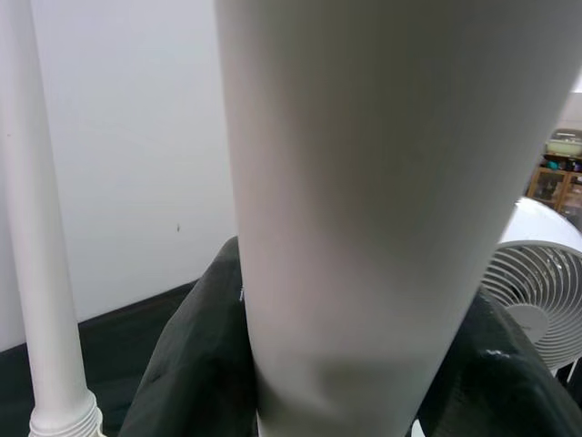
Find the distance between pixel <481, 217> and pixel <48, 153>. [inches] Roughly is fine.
17
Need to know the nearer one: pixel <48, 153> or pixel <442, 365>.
pixel <442, 365>
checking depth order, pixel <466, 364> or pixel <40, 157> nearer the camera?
pixel <466, 364>
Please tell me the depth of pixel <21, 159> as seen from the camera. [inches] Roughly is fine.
14
